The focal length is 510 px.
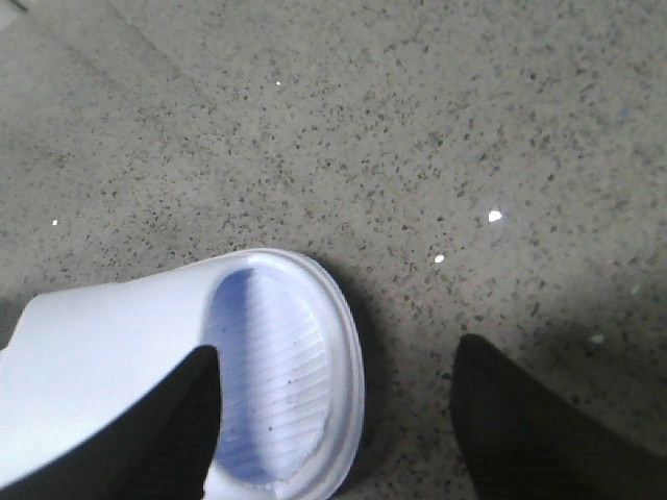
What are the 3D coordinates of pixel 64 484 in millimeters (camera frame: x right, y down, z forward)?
(-35, 31, 66)

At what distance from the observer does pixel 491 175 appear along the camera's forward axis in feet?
0.613

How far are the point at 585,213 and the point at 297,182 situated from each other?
12.0 cm

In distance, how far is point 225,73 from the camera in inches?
11.68

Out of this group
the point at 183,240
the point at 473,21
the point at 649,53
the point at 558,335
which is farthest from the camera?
the point at 183,240

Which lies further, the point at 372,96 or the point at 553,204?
the point at 372,96

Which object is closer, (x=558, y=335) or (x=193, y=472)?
(x=193, y=472)

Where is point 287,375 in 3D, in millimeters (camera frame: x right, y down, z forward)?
(-17, 47, 175)

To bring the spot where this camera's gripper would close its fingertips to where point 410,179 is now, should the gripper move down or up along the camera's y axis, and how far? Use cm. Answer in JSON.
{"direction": "up", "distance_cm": 5.5}

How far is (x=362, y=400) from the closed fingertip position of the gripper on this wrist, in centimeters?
3.8

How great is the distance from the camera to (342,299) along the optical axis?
6.61 inches

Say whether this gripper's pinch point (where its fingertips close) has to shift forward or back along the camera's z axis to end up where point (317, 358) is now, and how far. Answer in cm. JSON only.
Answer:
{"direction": "forward", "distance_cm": 4.8}

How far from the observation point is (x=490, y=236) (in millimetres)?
177

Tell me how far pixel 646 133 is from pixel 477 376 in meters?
0.117

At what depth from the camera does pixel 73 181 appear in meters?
0.328

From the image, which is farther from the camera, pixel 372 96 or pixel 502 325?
pixel 372 96

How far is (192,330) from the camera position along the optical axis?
0.170 m

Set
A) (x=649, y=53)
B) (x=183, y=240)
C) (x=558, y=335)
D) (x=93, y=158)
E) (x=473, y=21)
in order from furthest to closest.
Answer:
1. (x=93, y=158)
2. (x=183, y=240)
3. (x=473, y=21)
4. (x=649, y=53)
5. (x=558, y=335)

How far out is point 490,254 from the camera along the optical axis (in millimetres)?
174

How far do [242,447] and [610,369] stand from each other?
11.3cm

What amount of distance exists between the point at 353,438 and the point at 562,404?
0.077m

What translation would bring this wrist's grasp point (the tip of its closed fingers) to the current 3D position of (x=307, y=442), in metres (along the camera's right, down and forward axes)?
(-0.010, 0.030, 0.038)

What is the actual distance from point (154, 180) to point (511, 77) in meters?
0.193

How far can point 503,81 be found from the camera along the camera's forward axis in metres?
0.201

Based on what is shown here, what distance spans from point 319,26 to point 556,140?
0.149 m

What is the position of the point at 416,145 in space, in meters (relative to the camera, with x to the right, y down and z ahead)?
(0.032, -0.038, 0.209)

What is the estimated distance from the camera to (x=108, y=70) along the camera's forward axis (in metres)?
0.368
